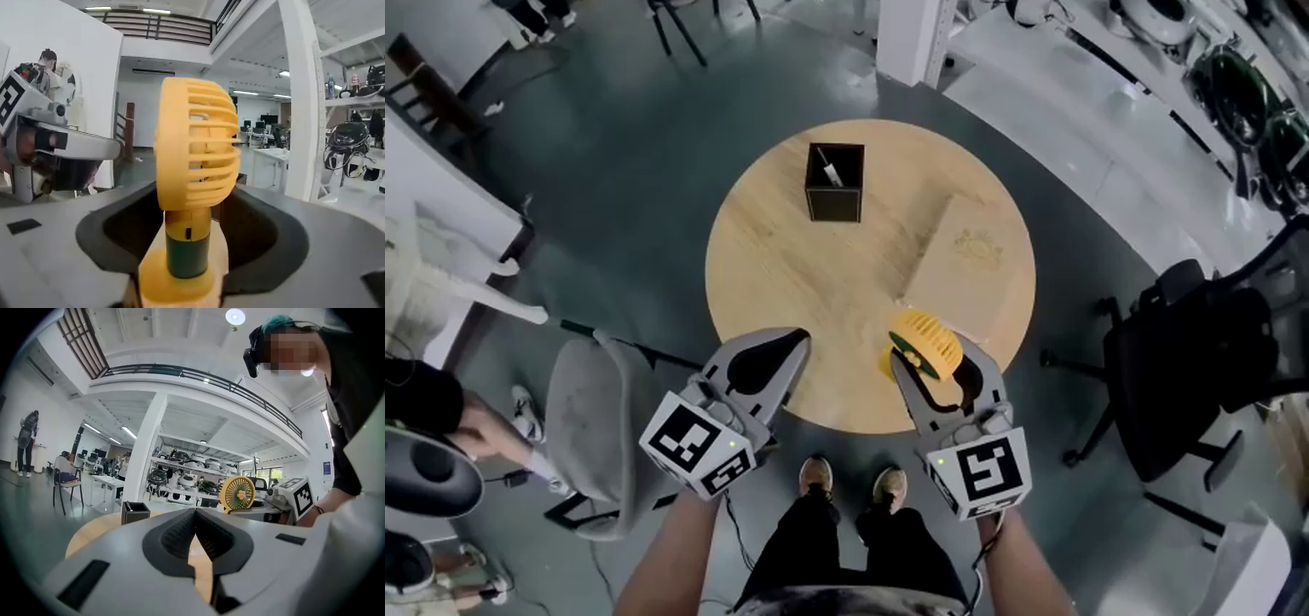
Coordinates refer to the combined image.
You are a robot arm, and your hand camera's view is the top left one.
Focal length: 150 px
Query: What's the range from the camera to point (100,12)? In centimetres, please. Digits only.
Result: 225.5
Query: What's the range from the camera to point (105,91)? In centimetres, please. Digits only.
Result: 149.6
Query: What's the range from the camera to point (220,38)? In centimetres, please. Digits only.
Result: 229.9
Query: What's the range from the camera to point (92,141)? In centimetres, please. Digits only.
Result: 16.0
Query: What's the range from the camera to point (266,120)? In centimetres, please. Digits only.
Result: 482.5
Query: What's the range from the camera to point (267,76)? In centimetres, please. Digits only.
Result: 405.9
